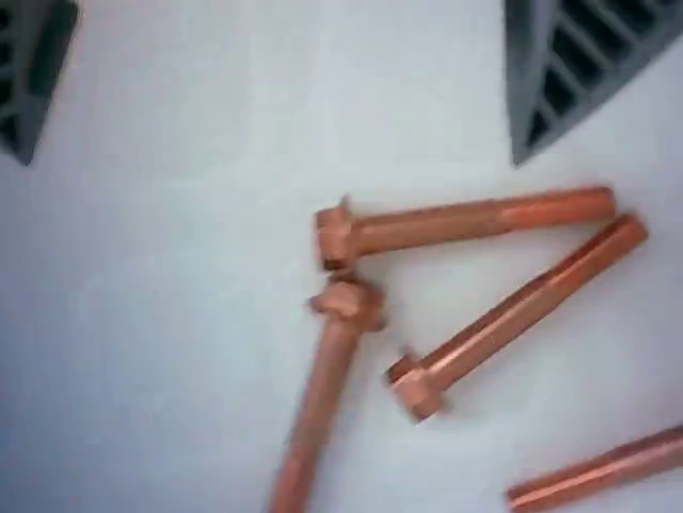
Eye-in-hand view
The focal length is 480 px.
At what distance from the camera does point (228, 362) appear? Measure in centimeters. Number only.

23.9

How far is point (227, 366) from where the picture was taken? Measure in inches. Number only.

9.4

